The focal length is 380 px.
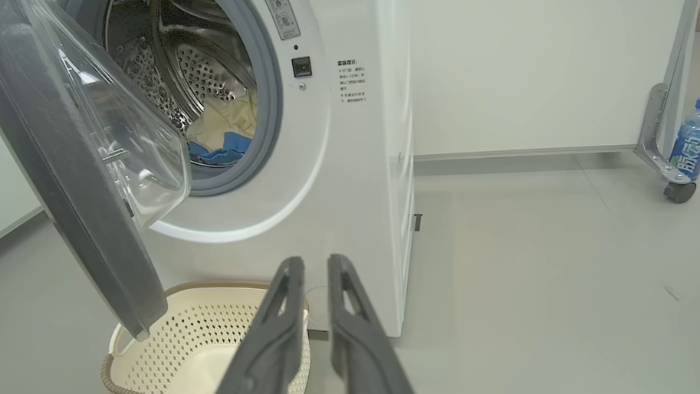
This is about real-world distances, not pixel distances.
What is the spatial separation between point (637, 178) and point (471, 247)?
0.55m

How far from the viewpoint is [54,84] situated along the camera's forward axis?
214mm

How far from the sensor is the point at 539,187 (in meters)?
1.08

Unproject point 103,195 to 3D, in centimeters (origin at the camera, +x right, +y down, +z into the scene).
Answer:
(-16.5, -0.1, 23.7)

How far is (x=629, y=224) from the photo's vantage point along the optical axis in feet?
2.92

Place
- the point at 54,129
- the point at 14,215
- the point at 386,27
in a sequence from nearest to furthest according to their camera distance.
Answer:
the point at 54,129 → the point at 386,27 → the point at 14,215

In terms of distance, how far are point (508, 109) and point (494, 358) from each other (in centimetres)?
69.6

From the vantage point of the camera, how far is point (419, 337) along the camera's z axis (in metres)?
0.67

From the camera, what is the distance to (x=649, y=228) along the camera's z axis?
868 millimetres

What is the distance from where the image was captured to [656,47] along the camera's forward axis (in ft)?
3.11

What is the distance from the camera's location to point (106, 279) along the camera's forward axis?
0.25 m

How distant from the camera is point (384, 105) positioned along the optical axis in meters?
0.44

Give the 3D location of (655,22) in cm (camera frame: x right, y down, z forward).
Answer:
(70.4, -40.2, 92.3)

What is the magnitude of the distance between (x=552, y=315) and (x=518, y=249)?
0.644ft

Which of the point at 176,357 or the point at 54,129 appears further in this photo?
the point at 176,357

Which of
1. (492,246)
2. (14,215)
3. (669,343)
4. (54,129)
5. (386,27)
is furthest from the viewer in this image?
(14,215)

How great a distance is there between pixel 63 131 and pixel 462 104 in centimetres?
100.7

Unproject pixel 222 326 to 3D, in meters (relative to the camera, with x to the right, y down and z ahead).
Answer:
(-0.237, 0.243, 0.673)

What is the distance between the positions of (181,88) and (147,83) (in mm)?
69

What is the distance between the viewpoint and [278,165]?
0.53 m

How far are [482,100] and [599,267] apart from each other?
0.51 meters

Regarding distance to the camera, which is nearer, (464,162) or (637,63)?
(637,63)
